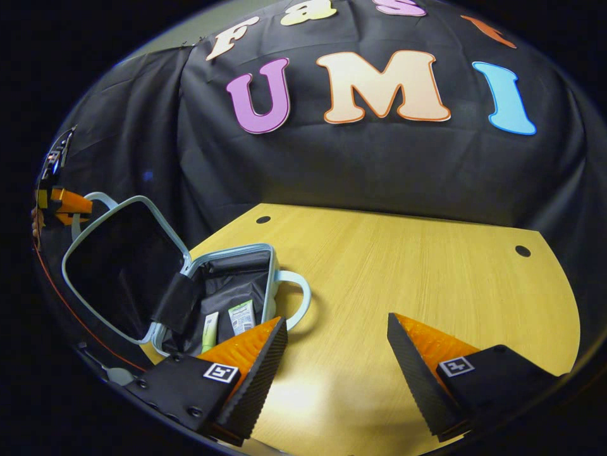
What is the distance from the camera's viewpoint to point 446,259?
406 mm

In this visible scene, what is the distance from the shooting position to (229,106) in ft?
2.166

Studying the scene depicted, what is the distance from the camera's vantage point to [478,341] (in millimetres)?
197

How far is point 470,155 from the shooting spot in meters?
0.402

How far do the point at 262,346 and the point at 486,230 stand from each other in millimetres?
714

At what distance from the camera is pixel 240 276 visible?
1.473ft

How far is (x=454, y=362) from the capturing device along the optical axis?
0.053 meters

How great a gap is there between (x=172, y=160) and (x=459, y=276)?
4.453 feet

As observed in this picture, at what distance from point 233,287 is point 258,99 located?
0.699m

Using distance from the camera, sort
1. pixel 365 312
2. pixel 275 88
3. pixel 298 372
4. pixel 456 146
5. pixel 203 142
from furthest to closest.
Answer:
1. pixel 203 142
2. pixel 275 88
3. pixel 456 146
4. pixel 365 312
5. pixel 298 372

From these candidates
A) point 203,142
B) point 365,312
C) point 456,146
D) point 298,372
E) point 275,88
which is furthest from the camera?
point 203,142

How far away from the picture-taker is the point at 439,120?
398 mm

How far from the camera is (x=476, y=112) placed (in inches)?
12.57

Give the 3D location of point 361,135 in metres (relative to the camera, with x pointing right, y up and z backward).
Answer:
(0.164, 0.317, -0.534)

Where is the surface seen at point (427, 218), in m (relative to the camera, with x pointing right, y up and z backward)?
(0.408, 0.041, -0.589)

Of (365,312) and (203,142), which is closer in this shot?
(365,312)

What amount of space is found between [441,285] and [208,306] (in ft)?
1.656

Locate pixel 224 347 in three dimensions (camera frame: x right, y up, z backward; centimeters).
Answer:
(-5.2, -8.0, -9.7)

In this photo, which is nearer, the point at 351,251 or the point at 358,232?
the point at 351,251

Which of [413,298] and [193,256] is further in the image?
[193,256]

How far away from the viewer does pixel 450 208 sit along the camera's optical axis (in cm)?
52.3

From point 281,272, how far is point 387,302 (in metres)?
0.223

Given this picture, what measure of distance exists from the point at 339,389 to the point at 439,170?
2.121 ft
